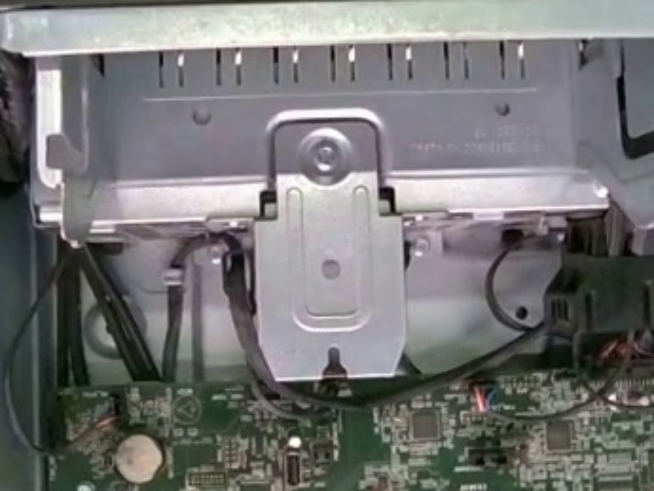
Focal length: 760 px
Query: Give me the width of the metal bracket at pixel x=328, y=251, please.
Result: 4.8 centimeters
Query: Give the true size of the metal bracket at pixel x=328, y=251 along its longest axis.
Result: 8.2 centimeters
